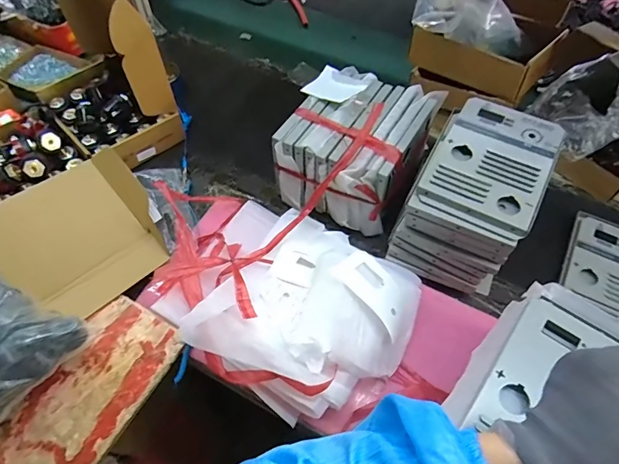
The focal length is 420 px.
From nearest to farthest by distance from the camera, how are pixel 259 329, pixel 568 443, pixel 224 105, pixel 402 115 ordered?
pixel 568 443
pixel 259 329
pixel 402 115
pixel 224 105

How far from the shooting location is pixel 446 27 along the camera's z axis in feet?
2.629

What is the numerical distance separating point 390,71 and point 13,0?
0.956 meters

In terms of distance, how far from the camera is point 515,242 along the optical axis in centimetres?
54.8

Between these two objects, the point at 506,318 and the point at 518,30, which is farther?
the point at 518,30

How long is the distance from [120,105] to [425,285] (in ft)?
2.295

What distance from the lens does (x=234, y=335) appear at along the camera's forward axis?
608 millimetres

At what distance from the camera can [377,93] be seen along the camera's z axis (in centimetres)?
76.1

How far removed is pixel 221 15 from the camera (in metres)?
1.268

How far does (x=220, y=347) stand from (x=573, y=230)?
2.216 ft

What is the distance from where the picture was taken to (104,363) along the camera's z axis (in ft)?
2.061

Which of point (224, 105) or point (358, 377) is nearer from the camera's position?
point (358, 377)

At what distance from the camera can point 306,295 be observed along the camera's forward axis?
2.105ft

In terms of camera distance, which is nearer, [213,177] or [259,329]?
[259,329]

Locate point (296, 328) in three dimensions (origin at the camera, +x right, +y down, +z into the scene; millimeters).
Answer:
(-19, 140, 608)

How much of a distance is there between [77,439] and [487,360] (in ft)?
1.815

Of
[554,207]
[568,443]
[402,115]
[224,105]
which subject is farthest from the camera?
[224,105]

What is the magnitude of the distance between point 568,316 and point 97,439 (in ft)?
2.067

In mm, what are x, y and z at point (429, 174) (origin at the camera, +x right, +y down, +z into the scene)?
(169, -81, 587)

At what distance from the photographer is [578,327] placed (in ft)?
1.592

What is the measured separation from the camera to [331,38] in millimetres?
1157

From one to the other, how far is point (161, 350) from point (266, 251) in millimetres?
224

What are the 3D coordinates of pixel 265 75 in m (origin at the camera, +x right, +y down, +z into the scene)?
(-0.110, -0.388, 1.028)
